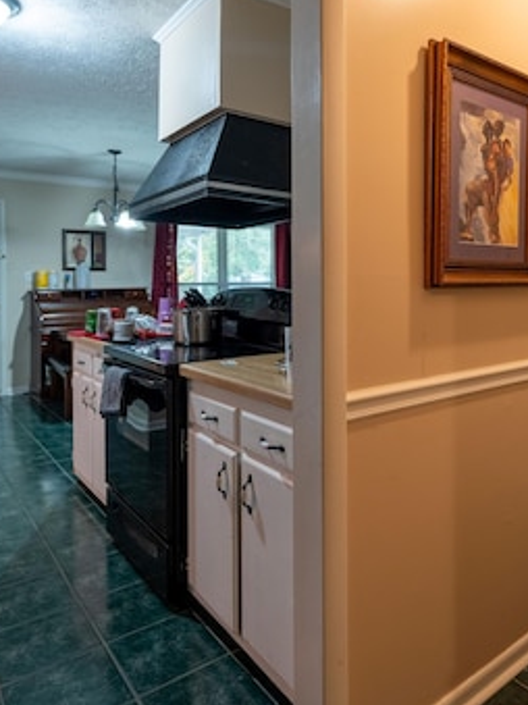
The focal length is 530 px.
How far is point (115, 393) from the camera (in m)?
2.281
